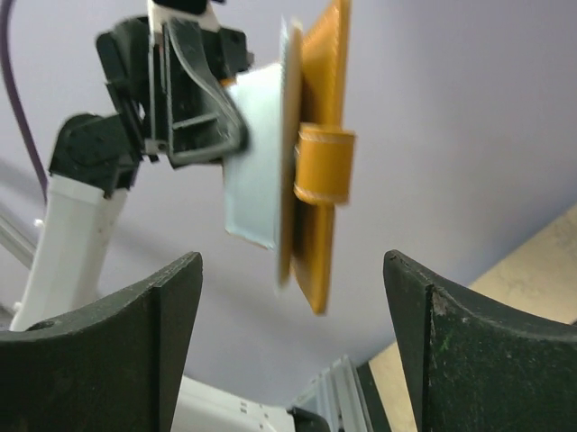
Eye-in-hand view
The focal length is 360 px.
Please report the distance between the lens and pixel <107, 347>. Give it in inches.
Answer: 3.0
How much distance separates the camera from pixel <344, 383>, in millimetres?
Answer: 675
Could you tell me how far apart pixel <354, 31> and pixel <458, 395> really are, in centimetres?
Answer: 61.8
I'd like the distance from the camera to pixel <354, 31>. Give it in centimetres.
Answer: 58.4
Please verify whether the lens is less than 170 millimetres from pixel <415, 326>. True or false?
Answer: True
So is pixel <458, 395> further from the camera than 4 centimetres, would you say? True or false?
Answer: True
